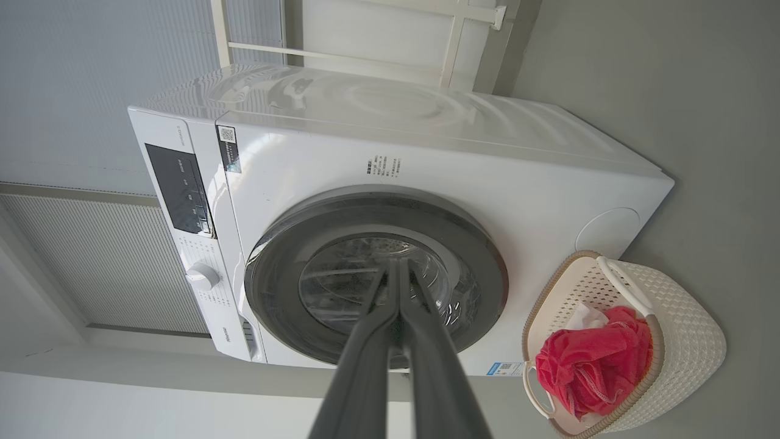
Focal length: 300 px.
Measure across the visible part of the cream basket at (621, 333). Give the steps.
Actual size ≈ 31.4 cm
Edge pixels: (541, 414), (674, 281)
Size in the image = √((674 - 541)² + (414 - 281)²) = 188 px
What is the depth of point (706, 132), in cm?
43.1
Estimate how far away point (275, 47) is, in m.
1.196
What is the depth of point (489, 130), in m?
0.517
